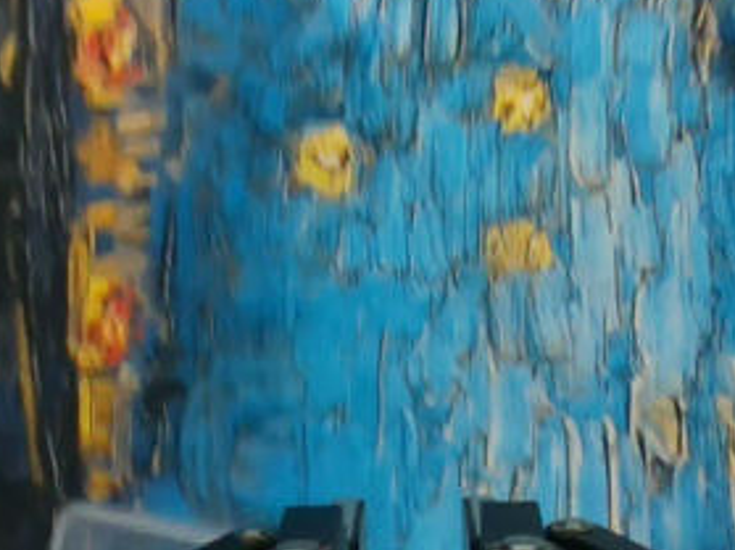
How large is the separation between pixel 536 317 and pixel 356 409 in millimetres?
67

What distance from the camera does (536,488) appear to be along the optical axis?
15.19 inches

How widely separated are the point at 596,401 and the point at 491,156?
9.0 centimetres

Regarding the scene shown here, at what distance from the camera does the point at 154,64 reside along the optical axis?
43.1 centimetres

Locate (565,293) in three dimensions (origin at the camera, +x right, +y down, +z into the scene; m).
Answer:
(0.065, 0.006, 0.392)

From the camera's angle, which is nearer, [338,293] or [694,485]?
[694,485]

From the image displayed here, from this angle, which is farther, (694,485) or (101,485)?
(101,485)

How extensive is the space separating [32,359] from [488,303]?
0.16 m

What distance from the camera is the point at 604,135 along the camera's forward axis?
40.0 centimetres

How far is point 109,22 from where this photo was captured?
43.7 cm

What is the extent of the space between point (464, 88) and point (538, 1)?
41mm

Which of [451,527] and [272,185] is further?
[272,185]

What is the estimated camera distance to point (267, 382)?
0.41 m

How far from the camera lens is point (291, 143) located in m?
0.42

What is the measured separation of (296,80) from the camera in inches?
16.57

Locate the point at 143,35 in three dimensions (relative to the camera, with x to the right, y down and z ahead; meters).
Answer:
(-0.081, -0.087, 0.434)

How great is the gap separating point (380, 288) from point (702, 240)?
0.356 feet

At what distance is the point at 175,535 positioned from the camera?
1.321 feet

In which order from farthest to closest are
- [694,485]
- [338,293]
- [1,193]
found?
[1,193] > [338,293] > [694,485]

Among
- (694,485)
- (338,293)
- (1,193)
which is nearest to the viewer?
(694,485)

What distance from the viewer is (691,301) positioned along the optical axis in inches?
15.21

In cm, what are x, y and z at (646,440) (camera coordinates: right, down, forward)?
(8.9, 5.3, 38.2)

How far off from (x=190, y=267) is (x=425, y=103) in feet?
0.33
